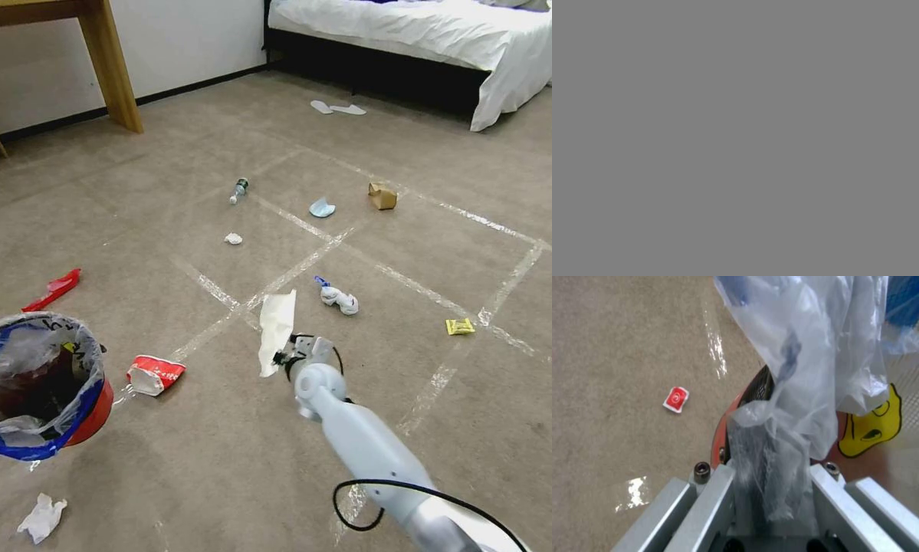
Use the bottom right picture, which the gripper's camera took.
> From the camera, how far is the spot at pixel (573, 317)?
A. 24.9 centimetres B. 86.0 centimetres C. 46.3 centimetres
C.
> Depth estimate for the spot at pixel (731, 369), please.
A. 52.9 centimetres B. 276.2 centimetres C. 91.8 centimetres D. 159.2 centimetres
A.
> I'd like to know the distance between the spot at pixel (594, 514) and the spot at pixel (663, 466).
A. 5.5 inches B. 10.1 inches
A.
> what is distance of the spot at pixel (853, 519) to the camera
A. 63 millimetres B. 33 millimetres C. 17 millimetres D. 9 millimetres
A.
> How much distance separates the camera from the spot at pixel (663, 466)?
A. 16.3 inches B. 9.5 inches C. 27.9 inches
A.
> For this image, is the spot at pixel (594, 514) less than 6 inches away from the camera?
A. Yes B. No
B.
